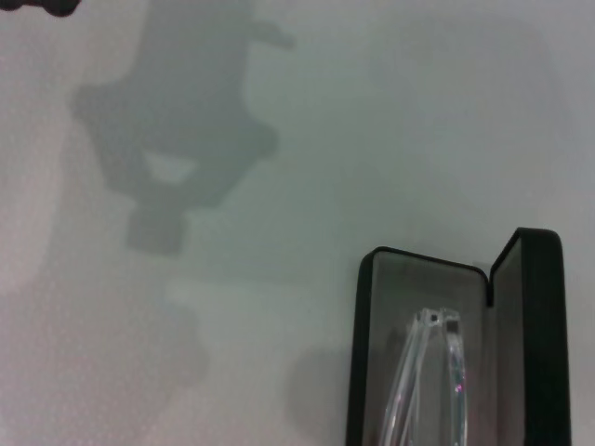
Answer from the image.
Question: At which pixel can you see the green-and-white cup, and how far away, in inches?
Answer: I don't see a green-and-white cup.

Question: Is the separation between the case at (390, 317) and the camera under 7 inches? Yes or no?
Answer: No

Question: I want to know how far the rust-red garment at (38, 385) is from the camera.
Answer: This image doesn't seem to have a rust-red garment in it.

